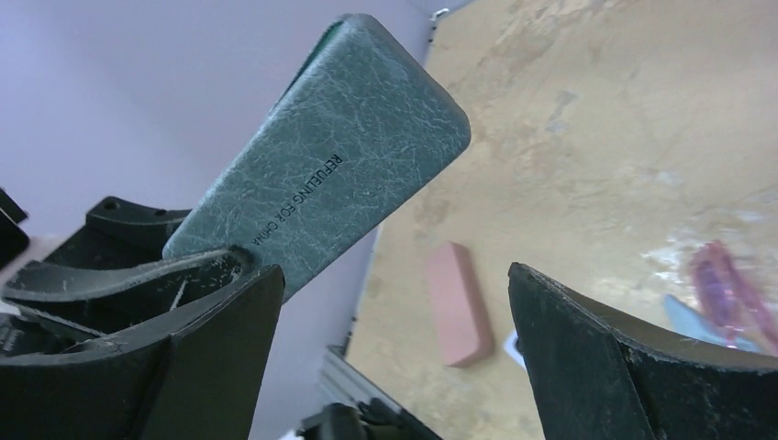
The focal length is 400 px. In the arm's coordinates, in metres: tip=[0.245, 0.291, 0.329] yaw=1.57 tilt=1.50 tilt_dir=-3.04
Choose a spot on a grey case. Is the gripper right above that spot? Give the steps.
Grey case: at (363, 133)
Going straight down, the gripper lands at: (741, 399)
Gap right in the image ≈ 0.018 m, after correcting for the viewing angle (in raw pixels, the point is left of the landing spot)
Gap up in the image ≈ 0.056 m
Image right, in the arm's axes = (cos(yaw), sin(yaw)) = (cos(1.57), sin(1.57)) = (0.001, 1.000)
Image up, in the arm's axes = (-sin(yaw), cos(yaw)) = (-1.000, 0.001)
Move = gap right × image right + gap up × image up = 0.018 × (0.001, 1.000) + 0.056 × (-1.000, 0.001) = (-0.056, 0.018) m
Goal = tip + move = (0.245, 0.291) + (-0.056, 0.018) = (0.189, 0.309) m
Length of the move = √((-0.056)² + 0.018²) = 0.059 m
Lined up (within 0.02 m)? 0.059 ≥ 0.02, so no
